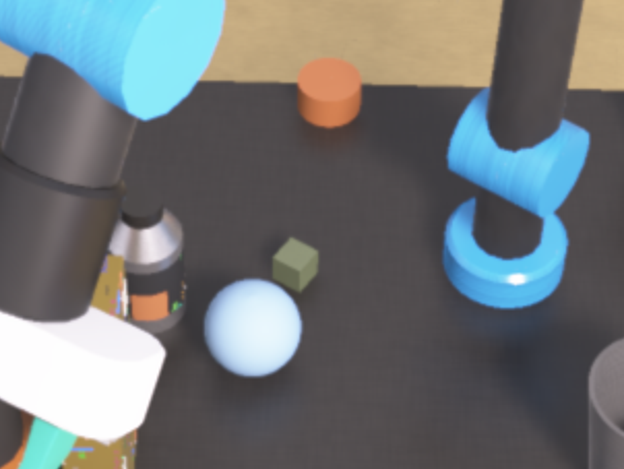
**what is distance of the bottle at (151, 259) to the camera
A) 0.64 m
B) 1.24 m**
B

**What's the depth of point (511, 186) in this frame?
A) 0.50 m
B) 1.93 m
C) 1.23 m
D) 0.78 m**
C

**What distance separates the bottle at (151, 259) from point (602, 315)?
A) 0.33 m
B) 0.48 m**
A

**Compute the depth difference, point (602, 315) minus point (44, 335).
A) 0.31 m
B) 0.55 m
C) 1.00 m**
B

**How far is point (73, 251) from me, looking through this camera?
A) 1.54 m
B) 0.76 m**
B

